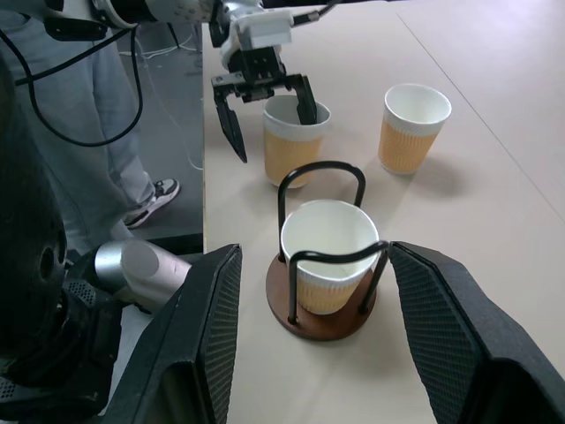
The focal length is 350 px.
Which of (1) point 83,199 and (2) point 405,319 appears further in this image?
(1) point 83,199

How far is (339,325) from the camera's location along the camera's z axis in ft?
1.018

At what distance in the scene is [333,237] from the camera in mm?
285

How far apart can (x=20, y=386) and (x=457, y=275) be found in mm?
415

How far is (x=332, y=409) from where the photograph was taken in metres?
0.278

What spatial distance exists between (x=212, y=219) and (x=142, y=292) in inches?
6.68

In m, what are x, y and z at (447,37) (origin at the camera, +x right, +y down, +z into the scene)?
(0.320, -0.330, 0.650)

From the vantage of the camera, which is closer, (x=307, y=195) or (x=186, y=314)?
(x=186, y=314)

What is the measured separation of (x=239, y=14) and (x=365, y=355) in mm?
327

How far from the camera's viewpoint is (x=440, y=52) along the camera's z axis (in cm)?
61.2

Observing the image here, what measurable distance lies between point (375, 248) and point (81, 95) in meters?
0.778

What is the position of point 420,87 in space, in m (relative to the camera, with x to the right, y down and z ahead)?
(0.167, -0.146, 0.403)

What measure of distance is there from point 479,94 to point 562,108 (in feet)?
0.378

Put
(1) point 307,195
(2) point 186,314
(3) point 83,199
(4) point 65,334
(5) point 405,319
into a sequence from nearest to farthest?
(2) point 186,314 → (5) point 405,319 → (4) point 65,334 → (1) point 307,195 → (3) point 83,199

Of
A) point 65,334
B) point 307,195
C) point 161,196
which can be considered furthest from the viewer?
point 161,196

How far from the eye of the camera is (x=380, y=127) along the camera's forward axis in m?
0.482

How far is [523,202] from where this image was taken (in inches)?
15.89

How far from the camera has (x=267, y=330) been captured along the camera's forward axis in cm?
31.6

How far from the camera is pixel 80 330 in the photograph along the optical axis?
35.6 cm

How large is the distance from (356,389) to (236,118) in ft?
0.945

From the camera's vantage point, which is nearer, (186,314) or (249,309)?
(186,314)

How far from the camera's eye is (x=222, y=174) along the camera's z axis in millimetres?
437

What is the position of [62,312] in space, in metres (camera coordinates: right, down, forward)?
(-0.209, 0.097, 0.334)
